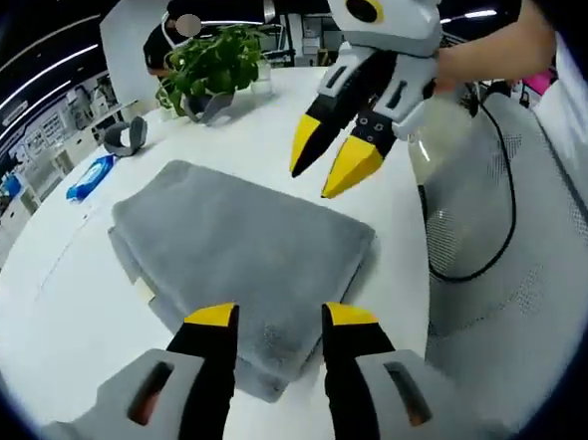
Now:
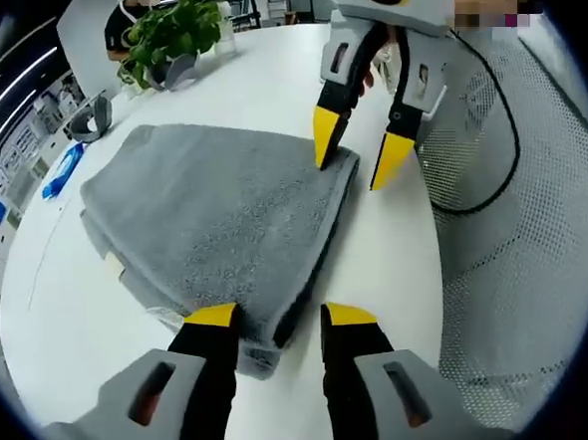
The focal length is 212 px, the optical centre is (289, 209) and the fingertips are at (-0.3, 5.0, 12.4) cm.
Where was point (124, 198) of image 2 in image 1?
[157, 230]
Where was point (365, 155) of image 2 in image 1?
[380, 231]
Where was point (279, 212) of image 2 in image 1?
[305, 267]
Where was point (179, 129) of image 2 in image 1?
[216, 177]
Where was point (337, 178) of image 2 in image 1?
[357, 246]
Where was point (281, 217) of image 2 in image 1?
[307, 271]
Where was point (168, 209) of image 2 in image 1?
[202, 251]
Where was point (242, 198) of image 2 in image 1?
[274, 252]
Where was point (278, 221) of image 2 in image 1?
[304, 274]
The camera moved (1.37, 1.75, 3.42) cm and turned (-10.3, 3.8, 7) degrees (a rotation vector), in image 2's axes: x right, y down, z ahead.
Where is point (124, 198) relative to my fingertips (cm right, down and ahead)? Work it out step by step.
Match in image 1: (157, 230)
Lens distortion: too large to triangulate
Depth by eye ~ 19.0 cm
Right of the camera ~ -19.2 cm
Down from the camera ~ -1.3 cm
From the fingertips = (right, down, depth) - fingertips = (-19.2, -1.3, 19.0) - (-0.3, 5.0, 12.4) = (-18.9, -6.3, 6.6) cm
If I closed now, would that point be between the fingertips? no
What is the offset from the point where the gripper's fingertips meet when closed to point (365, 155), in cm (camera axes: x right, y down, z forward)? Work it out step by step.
Match in image 1: (380, 231)
Lens distortion: too large to triangulate
Depth by eye ~ 20.1 cm
Right of the camera ~ 7.7 cm
Down from the camera ~ -5.5 cm
From the fingertips = (right, down, depth) - fingertips = (7.7, -5.5, 20.1) - (-0.3, 5.0, 12.4) = (8.0, -10.5, 7.7) cm
If I closed now, would that point be between the fingertips? no
